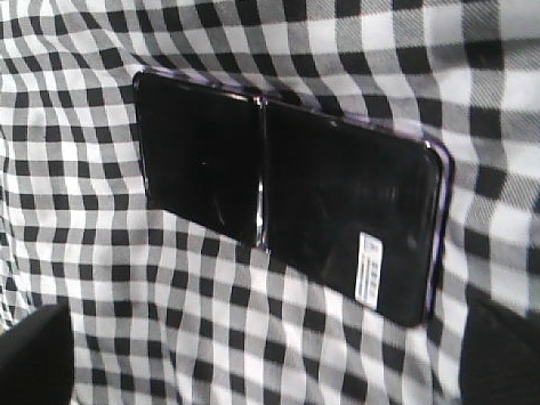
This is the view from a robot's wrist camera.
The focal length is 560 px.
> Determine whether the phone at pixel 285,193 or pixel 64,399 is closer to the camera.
pixel 64,399
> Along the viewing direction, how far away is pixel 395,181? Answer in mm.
about 197 millimeters
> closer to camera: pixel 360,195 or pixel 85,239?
pixel 360,195
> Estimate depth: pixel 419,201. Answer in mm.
about 192 millimeters
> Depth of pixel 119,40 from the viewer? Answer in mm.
about 264 millimeters
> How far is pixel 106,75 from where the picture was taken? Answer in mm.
about 285 millimeters
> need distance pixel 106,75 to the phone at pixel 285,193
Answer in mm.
about 118 millimeters
